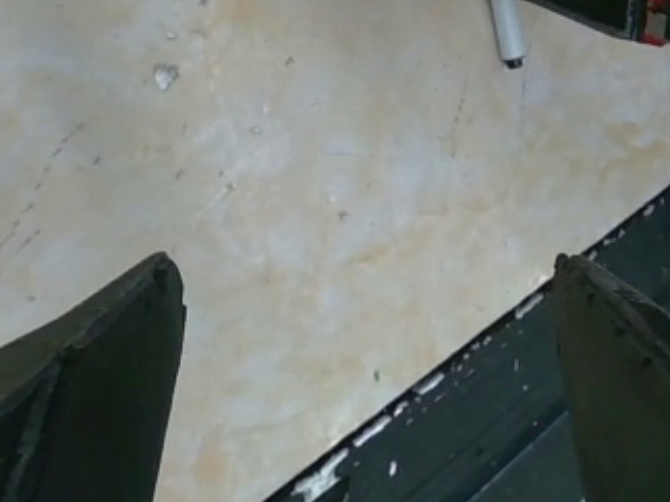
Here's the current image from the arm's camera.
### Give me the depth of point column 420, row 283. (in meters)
0.348 meters

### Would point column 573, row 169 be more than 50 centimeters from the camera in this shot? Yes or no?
no

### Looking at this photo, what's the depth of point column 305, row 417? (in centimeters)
32.9 centimeters

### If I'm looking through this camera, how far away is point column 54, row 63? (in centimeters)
25.2 centimeters

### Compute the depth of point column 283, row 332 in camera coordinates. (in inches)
12.5 inches

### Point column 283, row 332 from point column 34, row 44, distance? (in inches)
5.4 inches

